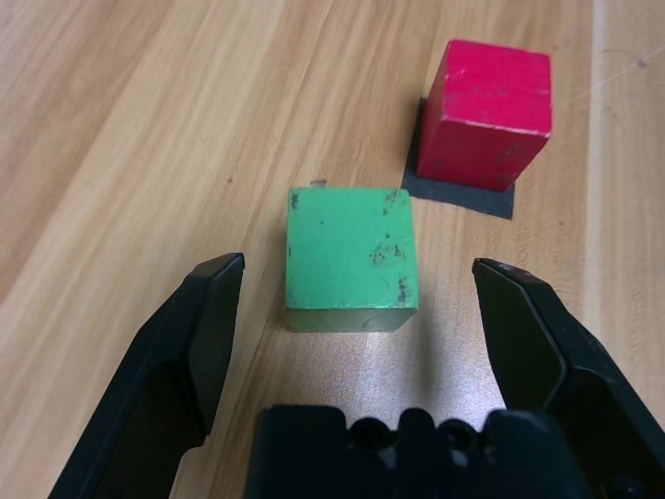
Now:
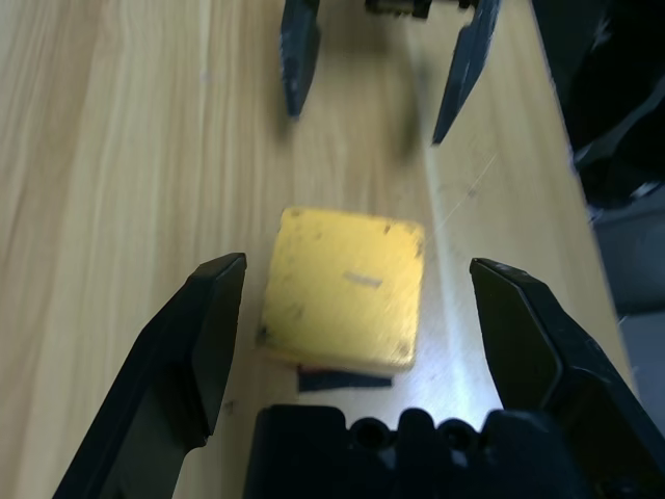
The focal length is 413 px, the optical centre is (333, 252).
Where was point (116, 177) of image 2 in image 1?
out of view
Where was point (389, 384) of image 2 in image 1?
[506, 215]
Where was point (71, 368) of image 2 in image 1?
[154, 100]
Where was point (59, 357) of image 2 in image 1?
[145, 87]
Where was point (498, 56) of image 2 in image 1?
out of view
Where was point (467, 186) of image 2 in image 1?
[637, 56]
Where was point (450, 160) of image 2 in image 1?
[623, 28]
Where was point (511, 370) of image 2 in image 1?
on the gripper
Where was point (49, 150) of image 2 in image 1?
out of view
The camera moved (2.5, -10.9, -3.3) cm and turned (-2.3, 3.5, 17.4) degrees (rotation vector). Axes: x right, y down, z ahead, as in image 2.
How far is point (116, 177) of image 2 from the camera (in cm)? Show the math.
In image 1: out of view, so can't triangulate
Estimated depth ~ 25.1 cm
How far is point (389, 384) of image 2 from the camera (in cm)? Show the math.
In image 1: (506, 215)
Lens distortion: small
With the camera's turn undone = (506, 215) rotated by (2.3, -3.5, -17.4) degrees = (457, 154)
Disparity in y = 154 - 384 = -230 px
Pixels from centre = 154 - 252 = -98 px
Depth = (focal length * move down - pixels from centre * move ahead) / disparity = (413 * (-10.9) - (-98) * (-3.3)) / (-230) = (-4501.7 - 323.4) / (-230) = -4825.1 / (-230) = 21.0 cm
